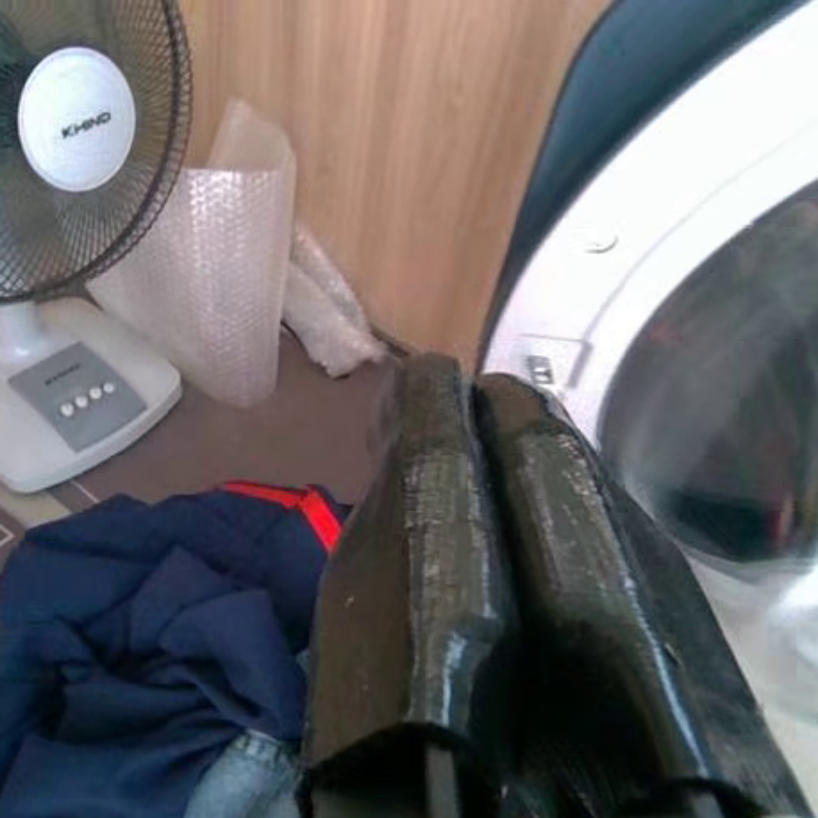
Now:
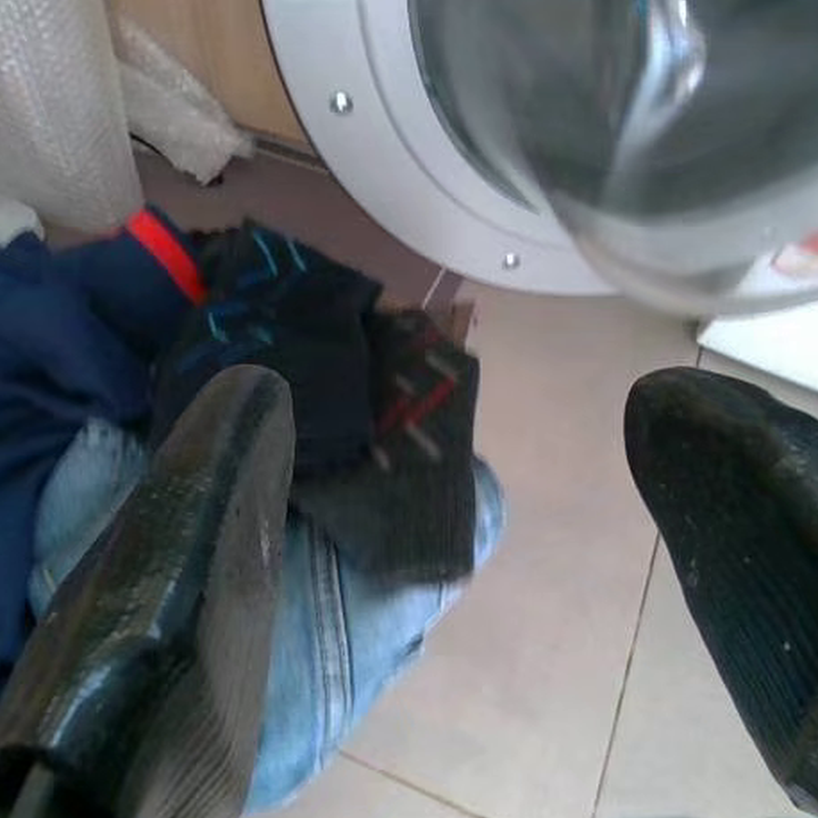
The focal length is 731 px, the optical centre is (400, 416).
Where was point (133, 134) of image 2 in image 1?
[281, 322]
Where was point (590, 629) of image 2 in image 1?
out of view
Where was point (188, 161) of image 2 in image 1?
[323, 355]
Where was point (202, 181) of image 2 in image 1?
[331, 374]
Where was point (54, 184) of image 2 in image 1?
[204, 357]
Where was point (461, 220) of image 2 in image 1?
hidden
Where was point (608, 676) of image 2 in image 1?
out of view
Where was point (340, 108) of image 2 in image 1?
hidden
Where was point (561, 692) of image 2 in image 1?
out of view
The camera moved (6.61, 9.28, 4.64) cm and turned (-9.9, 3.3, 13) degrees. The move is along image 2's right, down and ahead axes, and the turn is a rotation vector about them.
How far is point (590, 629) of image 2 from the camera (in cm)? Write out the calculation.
Match in image 1: out of view, so can't triangulate
Estimated depth ≈ 61.2 cm
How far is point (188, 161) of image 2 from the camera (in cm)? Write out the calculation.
Match in image 1: (323, 355)
Lens distortion: small
Corrected for the turn = (323, 355) rotated by (9.9, -3.3, -13) degrees = (251, 249)
Parallax in y = 249 - 161 = 88 px
Pixels from centre = 249 - 416 = -167 px
Depth = (focal length · move down - pixels from centre · move ahead) / parallax = (731 · 9.28 - (-167) · 4.64) / 88 = (6783.68 - (-774.88)) / 88 = 7558.56 / 88 = 85.9 cm
